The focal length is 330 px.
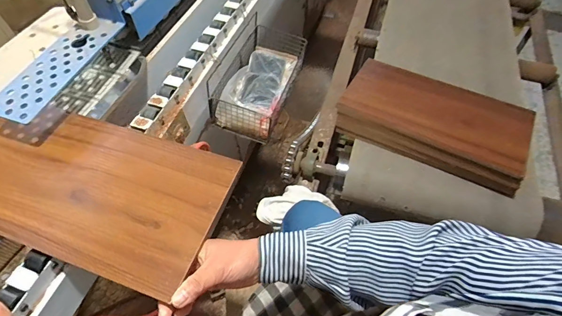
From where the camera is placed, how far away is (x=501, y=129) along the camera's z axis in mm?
700

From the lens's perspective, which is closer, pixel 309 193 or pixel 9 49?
pixel 9 49

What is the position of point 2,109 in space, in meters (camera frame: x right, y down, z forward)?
(-0.380, -0.066, 0.448)

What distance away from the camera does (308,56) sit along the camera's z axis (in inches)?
83.05

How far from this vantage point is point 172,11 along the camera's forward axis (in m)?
0.680

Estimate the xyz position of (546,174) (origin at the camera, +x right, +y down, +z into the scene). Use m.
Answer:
(1.382, 0.084, 1.708)

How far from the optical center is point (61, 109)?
20.67 inches

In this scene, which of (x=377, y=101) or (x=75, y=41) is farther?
(x=377, y=101)

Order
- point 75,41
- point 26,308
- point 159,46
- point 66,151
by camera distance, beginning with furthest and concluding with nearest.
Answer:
1. point 159,46
2. point 75,41
3. point 66,151
4. point 26,308

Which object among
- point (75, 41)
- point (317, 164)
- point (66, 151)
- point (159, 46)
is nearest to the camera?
point (66, 151)

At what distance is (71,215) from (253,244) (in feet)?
0.750

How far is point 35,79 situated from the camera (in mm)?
477

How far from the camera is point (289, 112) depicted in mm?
1830

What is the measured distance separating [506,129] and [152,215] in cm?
71.8

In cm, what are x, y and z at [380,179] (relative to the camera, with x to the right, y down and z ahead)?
(22.4, 4.8, 73.8)

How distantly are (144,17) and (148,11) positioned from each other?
15mm

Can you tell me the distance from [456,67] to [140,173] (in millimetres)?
993

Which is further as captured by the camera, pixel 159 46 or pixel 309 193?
pixel 309 193

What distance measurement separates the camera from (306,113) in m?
1.822

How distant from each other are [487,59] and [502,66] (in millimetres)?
57

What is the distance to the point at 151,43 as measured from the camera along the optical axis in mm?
626

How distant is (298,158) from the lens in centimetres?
78.5

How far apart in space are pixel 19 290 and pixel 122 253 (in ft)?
0.395
